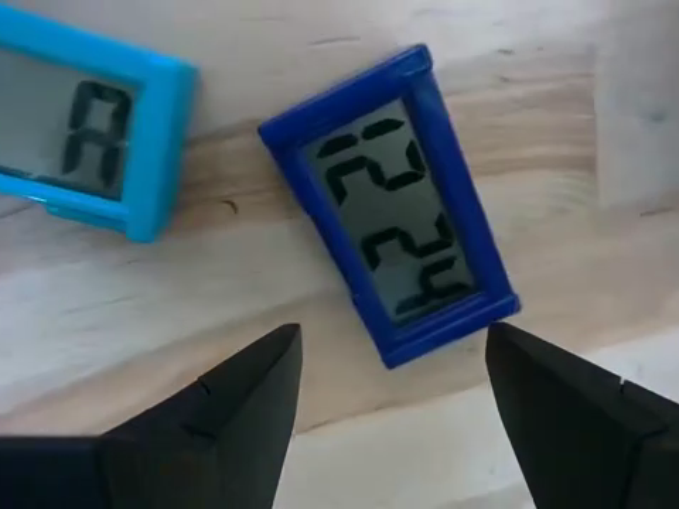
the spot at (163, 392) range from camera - 122 millimeters
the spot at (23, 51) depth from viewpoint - 79 millimeters
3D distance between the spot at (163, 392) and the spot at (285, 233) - 55 millimeters
